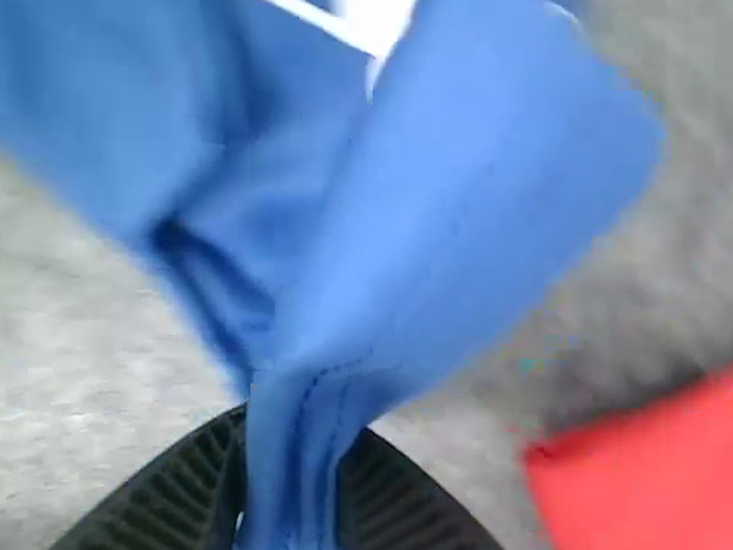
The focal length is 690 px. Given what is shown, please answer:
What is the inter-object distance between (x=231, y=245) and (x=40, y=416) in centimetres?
10.2

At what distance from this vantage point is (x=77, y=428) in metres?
0.231

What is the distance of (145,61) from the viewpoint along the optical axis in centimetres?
16.8

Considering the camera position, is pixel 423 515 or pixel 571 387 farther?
pixel 571 387

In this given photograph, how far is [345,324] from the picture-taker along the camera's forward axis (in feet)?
0.350

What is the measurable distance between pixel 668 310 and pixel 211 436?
0.160 m

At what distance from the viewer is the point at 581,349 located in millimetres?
225

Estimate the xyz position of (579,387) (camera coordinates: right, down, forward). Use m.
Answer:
(0.071, 0.037, 0.230)

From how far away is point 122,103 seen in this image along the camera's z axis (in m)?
0.171

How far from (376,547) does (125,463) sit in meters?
0.170

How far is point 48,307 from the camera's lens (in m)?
0.214

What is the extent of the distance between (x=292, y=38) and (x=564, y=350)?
12.8cm

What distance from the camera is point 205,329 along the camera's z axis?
198 millimetres

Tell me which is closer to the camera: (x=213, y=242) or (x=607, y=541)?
(x=213, y=242)

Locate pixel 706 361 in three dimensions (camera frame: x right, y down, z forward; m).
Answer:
(0.110, 0.028, 0.227)

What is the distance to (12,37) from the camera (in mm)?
173

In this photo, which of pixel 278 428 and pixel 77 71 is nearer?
pixel 278 428

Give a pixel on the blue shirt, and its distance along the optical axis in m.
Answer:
(355, 203), 0.103 m
